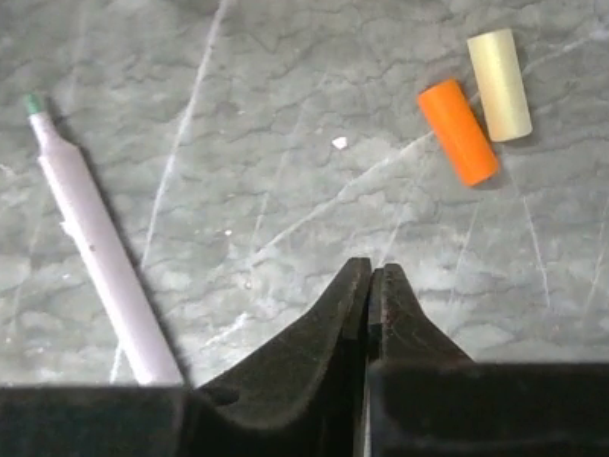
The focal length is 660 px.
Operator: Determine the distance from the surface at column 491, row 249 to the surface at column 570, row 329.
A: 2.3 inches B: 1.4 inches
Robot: B
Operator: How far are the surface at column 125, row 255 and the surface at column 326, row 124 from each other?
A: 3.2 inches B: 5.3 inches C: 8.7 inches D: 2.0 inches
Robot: A
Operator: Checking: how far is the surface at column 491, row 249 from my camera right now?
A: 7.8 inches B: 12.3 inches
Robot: A
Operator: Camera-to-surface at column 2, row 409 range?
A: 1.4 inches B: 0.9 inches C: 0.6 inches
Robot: A
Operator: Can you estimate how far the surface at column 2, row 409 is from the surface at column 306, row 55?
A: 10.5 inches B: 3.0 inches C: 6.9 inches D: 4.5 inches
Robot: C
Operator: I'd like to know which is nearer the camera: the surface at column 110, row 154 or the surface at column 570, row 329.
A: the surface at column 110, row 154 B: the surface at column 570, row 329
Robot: B
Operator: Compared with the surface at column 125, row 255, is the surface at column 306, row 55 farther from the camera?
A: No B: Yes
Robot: A
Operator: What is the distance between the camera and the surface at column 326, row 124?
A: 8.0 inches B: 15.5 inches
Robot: A
